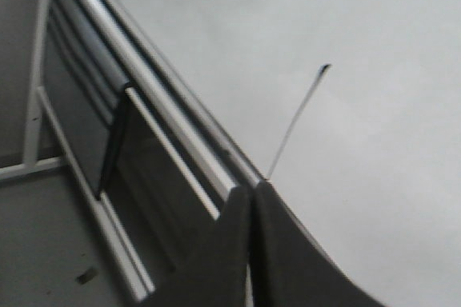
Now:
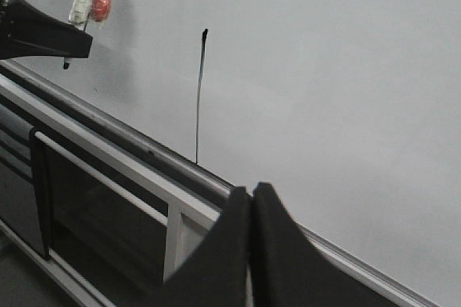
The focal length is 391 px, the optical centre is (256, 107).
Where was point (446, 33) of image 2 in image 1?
out of view
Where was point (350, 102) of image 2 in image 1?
[458, 198]
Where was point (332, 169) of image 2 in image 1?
[409, 252]
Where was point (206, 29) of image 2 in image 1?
[328, 64]
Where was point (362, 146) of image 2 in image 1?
[453, 245]
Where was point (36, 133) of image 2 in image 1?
[127, 88]
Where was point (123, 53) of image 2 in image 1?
[235, 54]
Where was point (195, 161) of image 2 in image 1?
[266, 178]
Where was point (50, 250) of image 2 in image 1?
[103, 193]
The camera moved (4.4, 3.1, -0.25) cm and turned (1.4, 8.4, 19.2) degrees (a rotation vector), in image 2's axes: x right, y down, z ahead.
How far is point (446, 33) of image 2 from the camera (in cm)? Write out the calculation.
Match in image 1: out of view, so can't triangulate
Depth by eye ≈ 25.1 cm
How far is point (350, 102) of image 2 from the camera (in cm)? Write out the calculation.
Match in image 1: (458, 198)
Lens distortion: small
Corrected for the turn = (458, 198) rotated by (-1.4, -8.4, -19.2) degrees = (410, 144)
Parallax in x = 410 - 350 = 60 px
Pixels from centre = 410 - 256 = 154 px
Depth = (focal length * move right - pixels from centre * move ahead) / parallax = (391 * 4.4 - 154 * (-0.25)) / 60 = (1720.4 - (-38.5)) / 60 = 1758.9 / 60 = 29.3 cm
